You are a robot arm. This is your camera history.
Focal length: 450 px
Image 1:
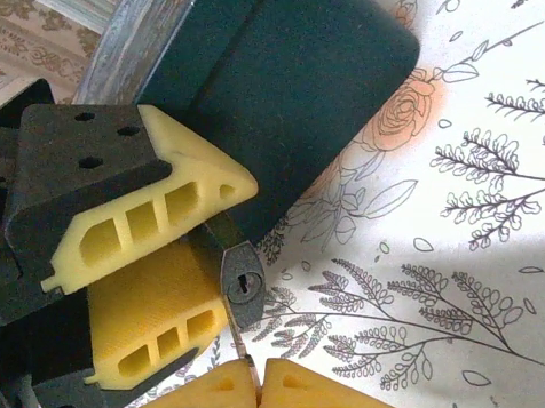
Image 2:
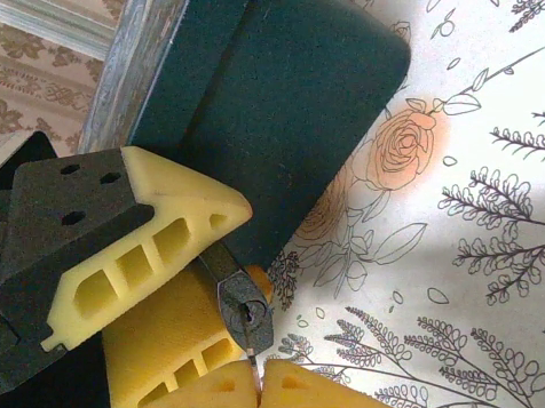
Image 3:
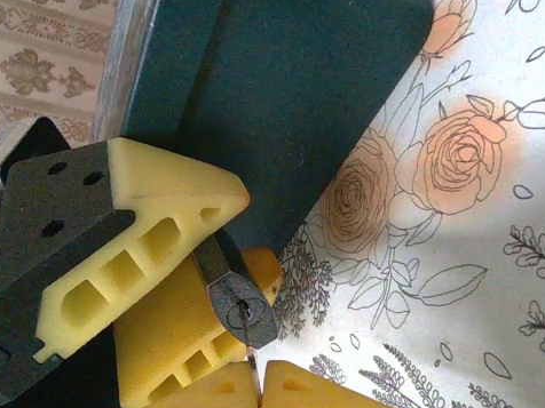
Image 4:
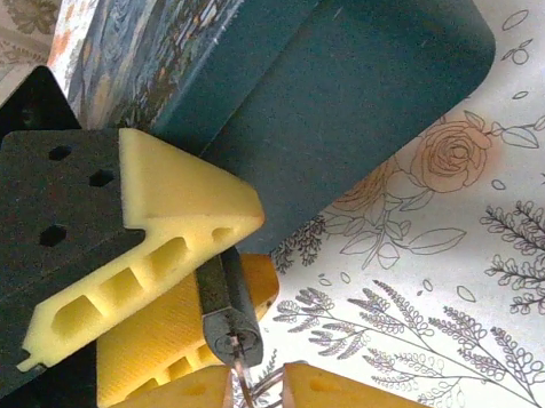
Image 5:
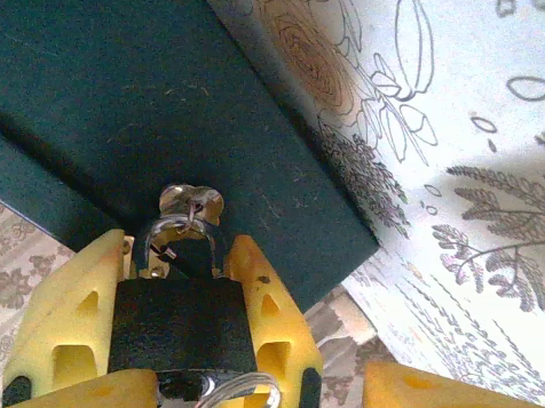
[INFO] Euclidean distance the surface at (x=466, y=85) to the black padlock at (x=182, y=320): 7.4 centimetres
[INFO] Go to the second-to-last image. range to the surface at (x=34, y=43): 62.5 centimetres
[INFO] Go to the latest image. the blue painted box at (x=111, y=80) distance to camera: 10.9 centimetres
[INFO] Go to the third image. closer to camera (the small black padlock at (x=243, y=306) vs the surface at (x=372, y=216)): the small black padlock at (x=243, y=306)
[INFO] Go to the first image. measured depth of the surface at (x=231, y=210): 16.8 centimetres
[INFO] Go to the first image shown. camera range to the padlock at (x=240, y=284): 12.3 centimetres
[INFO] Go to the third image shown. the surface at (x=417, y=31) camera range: 12.8 centimetres
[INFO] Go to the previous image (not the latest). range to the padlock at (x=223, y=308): 10.0 centimetres
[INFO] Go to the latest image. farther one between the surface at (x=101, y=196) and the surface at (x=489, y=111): the surface at (x=101, y=196)
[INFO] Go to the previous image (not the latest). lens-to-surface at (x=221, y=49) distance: 9.8 centimetres
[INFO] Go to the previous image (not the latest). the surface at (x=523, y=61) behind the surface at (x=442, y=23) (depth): 4.2 centimetres
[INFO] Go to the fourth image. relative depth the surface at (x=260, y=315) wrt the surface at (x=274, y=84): 3.4 centimetres
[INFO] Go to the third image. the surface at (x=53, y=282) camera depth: 9.4 centimetres
